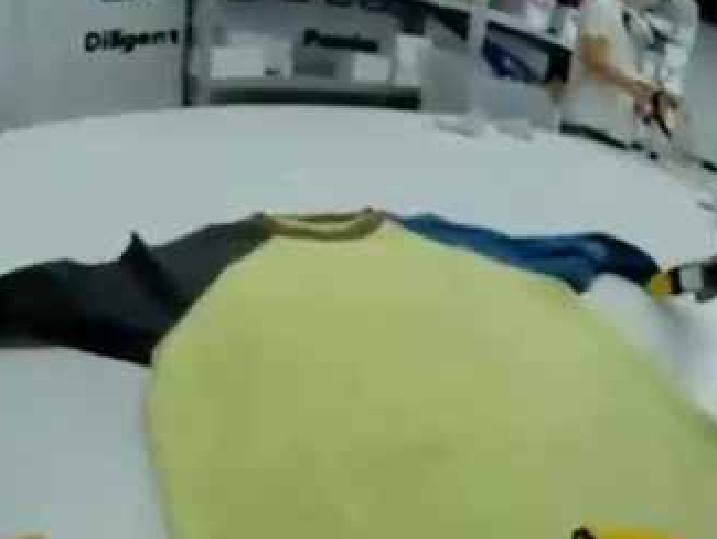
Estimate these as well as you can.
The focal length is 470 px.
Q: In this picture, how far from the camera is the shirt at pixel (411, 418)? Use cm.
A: Somewhere near 24.7 cm.
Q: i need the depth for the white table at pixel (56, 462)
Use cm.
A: Roughly 18.0 cm from the viewpoint.
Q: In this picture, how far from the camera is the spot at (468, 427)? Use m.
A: The spot at (468, 427) sits about 0.246 m away.
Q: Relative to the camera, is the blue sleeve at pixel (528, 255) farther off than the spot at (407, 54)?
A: No
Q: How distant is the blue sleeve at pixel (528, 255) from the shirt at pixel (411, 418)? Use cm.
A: I'd say 27.7 cm.
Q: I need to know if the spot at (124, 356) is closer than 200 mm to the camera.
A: No
